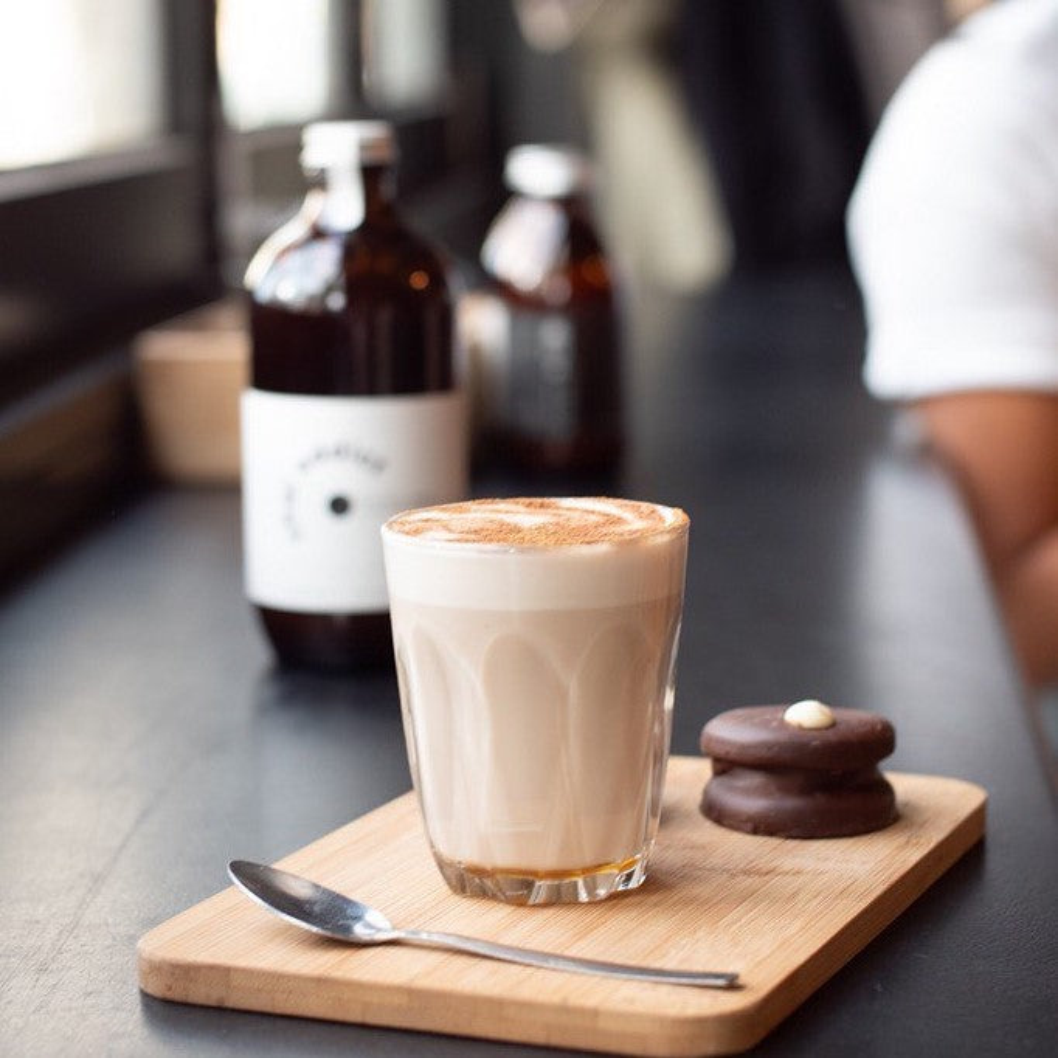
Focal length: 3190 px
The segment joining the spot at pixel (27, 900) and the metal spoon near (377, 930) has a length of 0.116 meters.
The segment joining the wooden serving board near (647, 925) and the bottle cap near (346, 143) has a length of 0.382 meters.
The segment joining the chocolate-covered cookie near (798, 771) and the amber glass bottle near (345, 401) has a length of 0.264 meters.
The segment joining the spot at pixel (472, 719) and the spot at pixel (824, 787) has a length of 0.118 meters.
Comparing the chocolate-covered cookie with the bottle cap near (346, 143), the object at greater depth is the bottle cap.
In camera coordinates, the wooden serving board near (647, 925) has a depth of 0.846 meters.
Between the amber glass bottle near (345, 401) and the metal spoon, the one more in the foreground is the metal spoon.
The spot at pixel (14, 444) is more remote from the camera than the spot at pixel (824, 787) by 0.438 meters.
